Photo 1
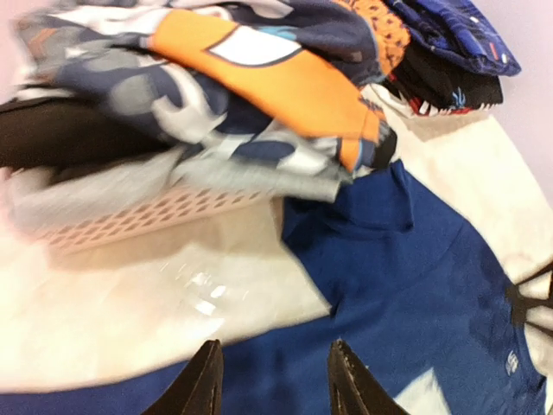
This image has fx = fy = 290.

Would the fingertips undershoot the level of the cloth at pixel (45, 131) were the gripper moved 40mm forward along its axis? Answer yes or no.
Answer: Yes.
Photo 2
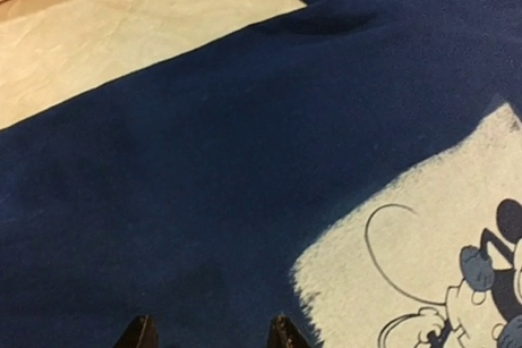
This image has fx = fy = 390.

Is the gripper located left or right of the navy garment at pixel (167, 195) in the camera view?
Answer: right
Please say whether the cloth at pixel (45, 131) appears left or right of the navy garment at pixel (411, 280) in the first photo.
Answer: left
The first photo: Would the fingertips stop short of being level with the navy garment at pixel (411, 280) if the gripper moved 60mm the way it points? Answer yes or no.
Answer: Yes.
